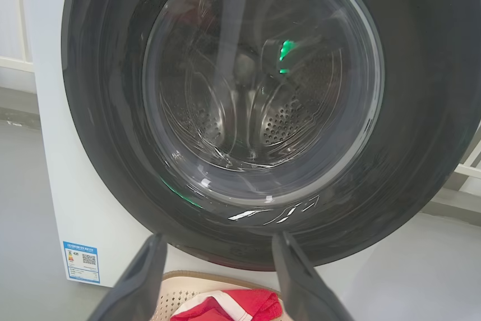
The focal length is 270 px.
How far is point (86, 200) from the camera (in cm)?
46.6
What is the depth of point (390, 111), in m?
0.339
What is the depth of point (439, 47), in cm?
28.2
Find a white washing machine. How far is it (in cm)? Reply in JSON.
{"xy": [253, 118], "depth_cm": 41.4}
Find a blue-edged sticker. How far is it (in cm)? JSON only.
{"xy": [81, 254], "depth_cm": 53.7}
